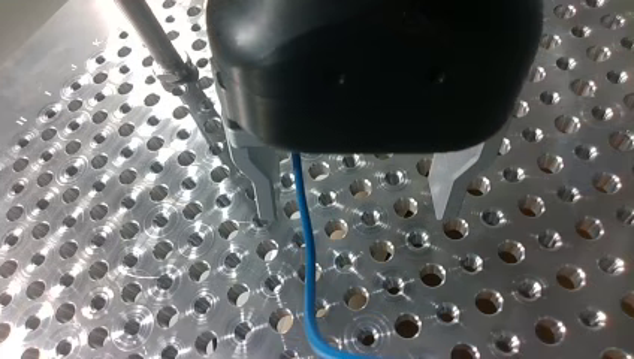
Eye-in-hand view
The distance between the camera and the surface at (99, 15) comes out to 27.3 centimeters.
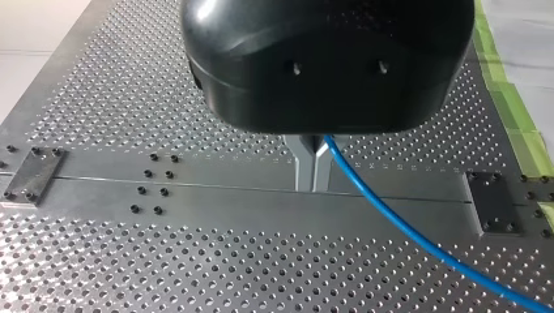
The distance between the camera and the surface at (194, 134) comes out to 60.9 centimeters.
